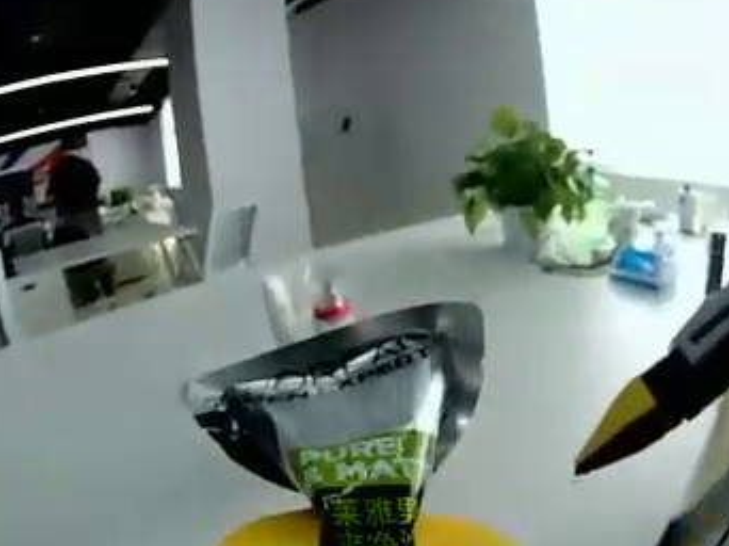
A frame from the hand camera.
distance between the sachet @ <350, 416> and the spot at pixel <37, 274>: 244cm
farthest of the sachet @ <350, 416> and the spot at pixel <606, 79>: The spot at pixel <606, 79>
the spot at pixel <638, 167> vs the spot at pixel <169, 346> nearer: The spot at pixel <169, 346>
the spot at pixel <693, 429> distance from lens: 37cm
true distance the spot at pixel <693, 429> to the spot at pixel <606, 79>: 234cm
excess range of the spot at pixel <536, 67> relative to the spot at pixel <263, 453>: 225cm
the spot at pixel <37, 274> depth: 188cm
